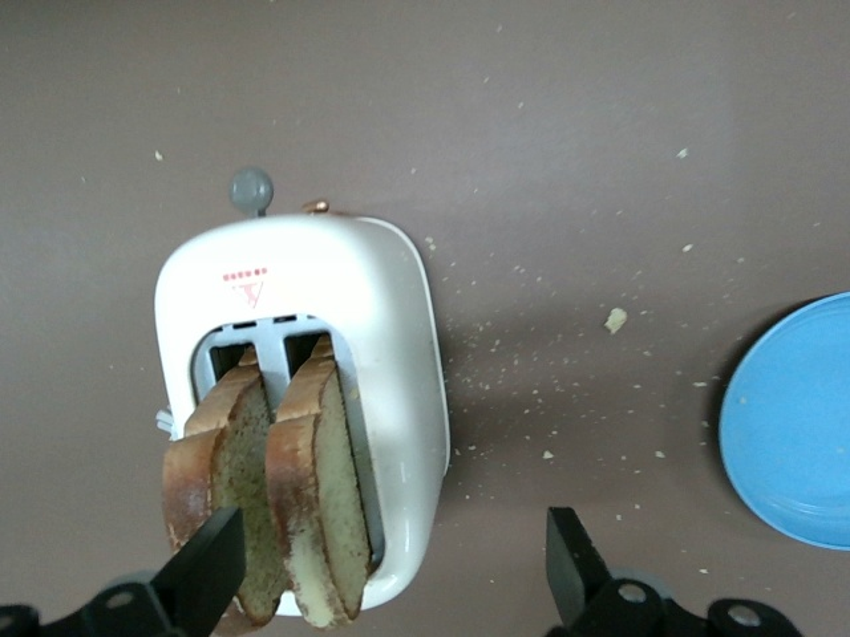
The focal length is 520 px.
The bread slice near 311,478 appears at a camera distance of 19.7 centimetres.
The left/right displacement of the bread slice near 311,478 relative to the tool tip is 3.5 centimetres to the left.
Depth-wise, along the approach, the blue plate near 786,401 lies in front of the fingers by 22.6 centimetres.
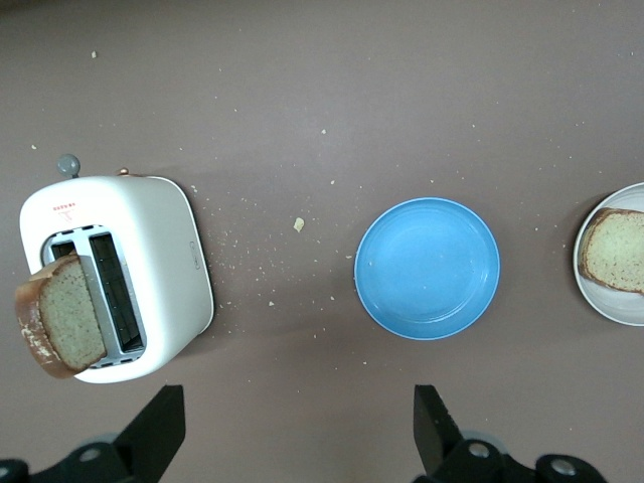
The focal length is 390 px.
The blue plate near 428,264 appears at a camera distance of 54.8 centimetres.
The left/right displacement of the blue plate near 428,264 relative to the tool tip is 15.4 centimetres to the right.
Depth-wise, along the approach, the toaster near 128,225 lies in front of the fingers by 23.8 centimetres.
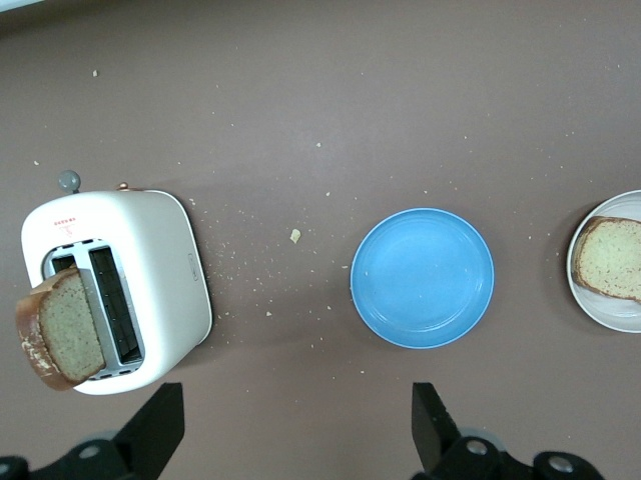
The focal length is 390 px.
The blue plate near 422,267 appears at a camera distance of 55.2 centimetres.
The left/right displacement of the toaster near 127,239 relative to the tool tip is 19.5 centimetres to the left.
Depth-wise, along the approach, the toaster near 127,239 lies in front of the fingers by 24.4 centimetres.
